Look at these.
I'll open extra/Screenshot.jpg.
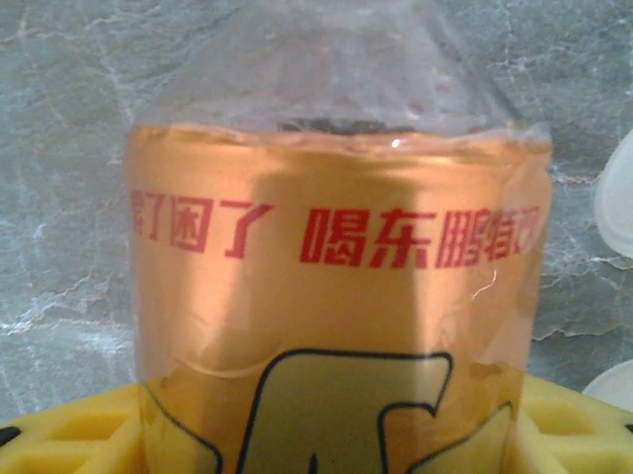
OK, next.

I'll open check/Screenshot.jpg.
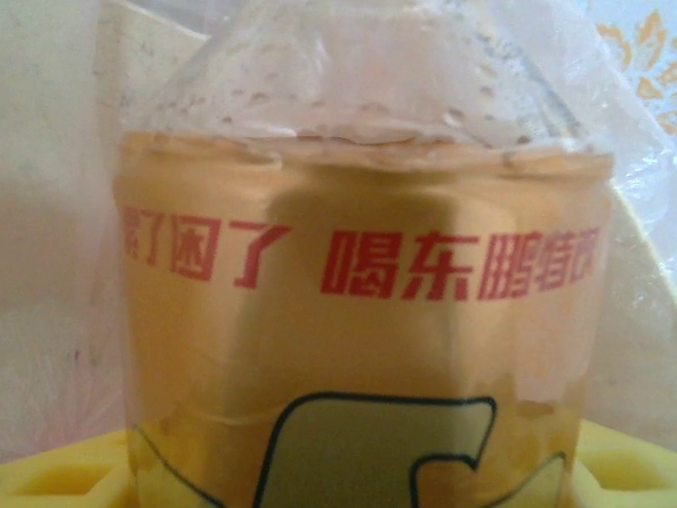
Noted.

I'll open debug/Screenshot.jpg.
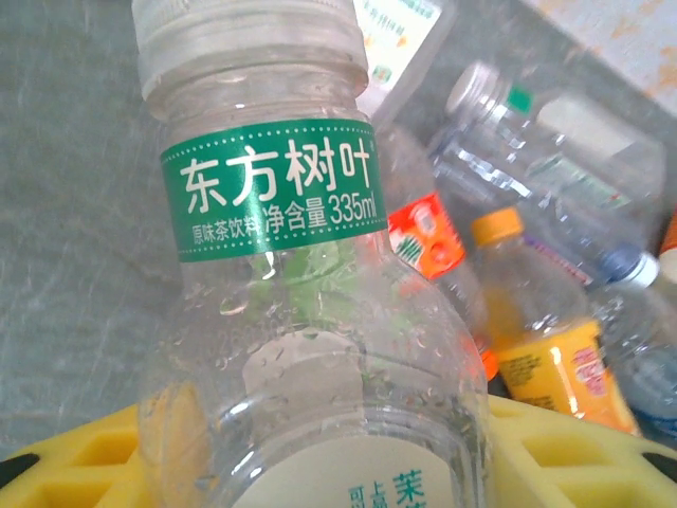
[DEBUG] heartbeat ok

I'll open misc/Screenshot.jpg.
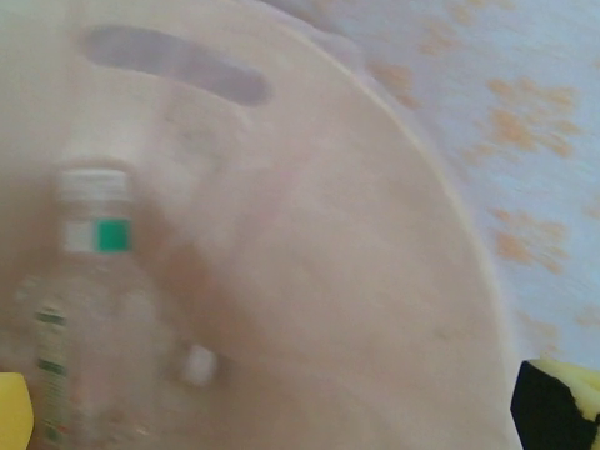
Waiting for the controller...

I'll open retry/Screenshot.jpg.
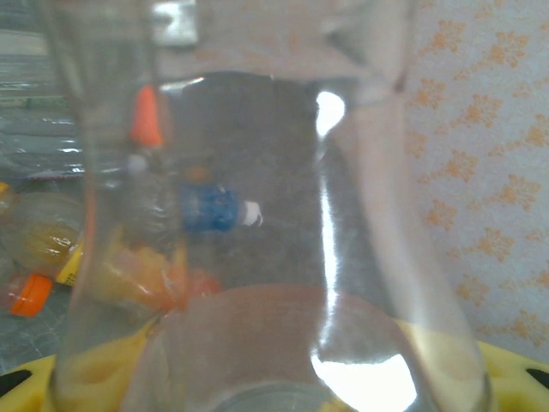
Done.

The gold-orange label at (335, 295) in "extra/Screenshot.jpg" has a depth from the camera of 5 cm.
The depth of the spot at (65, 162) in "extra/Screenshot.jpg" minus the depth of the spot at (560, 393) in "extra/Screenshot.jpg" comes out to 3 cm.
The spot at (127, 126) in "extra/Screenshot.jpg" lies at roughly 10 cm from the camera.
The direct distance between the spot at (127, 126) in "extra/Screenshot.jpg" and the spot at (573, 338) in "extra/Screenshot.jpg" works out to 13 cm.
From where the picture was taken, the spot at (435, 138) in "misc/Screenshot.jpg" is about 34 cm away.
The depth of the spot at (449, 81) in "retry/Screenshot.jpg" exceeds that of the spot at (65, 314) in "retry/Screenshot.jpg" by 29 cm.
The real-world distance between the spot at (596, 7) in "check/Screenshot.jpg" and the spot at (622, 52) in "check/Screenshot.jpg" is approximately 2 cm.
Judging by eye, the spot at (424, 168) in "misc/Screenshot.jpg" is 22 cm from the camera.
